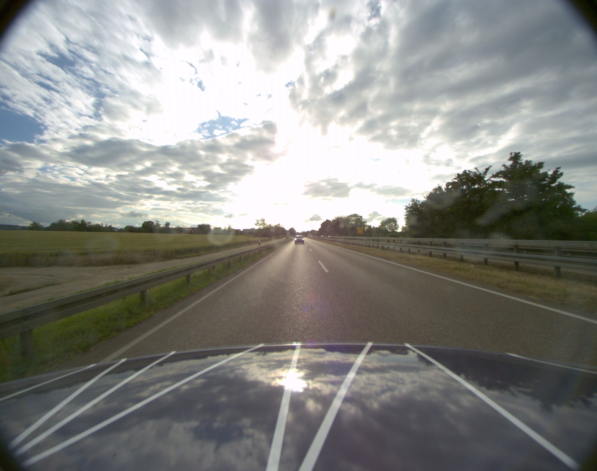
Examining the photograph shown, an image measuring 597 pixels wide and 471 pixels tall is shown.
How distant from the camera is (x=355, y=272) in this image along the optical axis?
29.3 ft

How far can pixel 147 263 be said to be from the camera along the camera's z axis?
18.0 metres

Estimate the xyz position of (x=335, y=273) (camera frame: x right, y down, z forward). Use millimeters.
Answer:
(1551, 1510, 8998)

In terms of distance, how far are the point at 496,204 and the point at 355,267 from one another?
72.8ft

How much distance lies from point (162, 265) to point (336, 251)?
49.0ft

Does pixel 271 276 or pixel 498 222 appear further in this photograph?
pixel 498 222

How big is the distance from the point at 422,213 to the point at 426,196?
2932 mm

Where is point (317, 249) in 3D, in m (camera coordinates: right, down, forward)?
(1.96, 1.30, 23.81)

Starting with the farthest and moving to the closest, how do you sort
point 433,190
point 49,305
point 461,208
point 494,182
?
point 433,190
point 461,208
point 494,182
point 49,305

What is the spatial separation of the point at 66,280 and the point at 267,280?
491 inches

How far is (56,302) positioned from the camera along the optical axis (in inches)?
305

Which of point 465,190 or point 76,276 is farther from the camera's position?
point 465,190

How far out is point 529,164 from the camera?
64.6 ft

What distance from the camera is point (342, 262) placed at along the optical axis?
12.4 meters

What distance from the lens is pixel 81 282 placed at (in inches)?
452

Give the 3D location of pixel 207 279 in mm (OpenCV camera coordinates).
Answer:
(-3719, 1682, 8472)

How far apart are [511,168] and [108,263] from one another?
36.8m

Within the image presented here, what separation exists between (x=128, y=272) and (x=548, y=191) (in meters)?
34.5

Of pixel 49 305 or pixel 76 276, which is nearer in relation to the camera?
pixel 49 305

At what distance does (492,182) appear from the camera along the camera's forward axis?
81.3 ft

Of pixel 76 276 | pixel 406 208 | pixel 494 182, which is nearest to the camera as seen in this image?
pixel 76 276

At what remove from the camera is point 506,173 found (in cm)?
2025

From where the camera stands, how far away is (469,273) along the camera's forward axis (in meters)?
7.86
